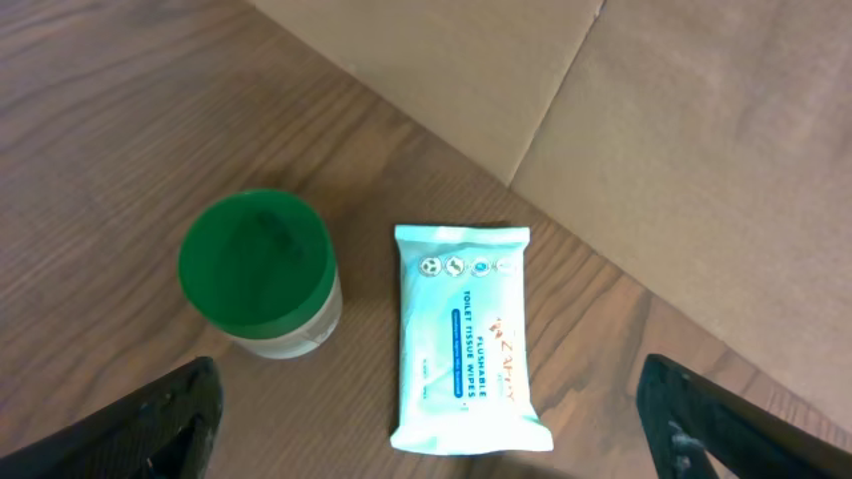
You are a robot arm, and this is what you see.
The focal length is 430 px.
<question>Left of the end effector or right of it, where's the packet at 466,407?</question>
<answer>Easy: right.</answer>
<question>How far forward along the gripper's pointing direction does the packet at 466,407 sit relative to the gripper's fingertips?</question>
<answer>The packet at 466,407 is 10.1 centimetres ahead.</answer>
